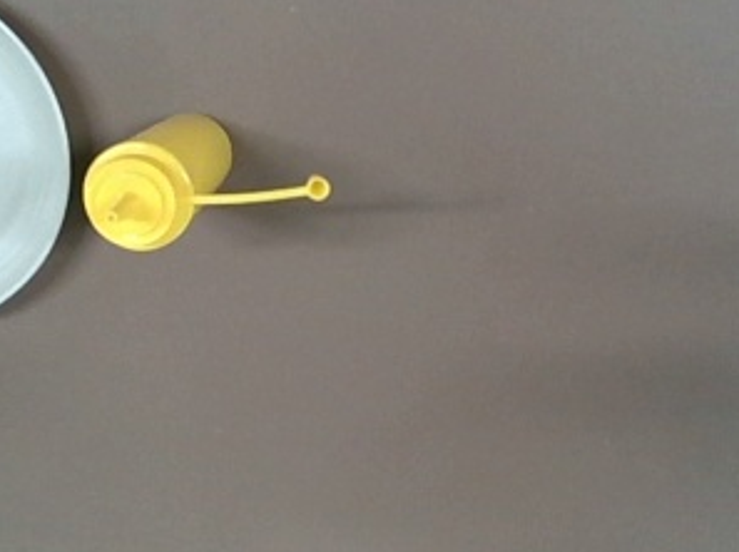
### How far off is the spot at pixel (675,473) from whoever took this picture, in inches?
~23.6 inches.

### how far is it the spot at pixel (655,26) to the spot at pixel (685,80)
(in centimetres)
~3.5 centimetres.

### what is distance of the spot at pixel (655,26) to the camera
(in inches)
~20.7 inches.

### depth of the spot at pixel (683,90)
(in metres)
~0.536 metres.

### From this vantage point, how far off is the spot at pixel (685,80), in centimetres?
~53.4 centimetres.

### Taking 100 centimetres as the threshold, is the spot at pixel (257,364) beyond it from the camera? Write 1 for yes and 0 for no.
0

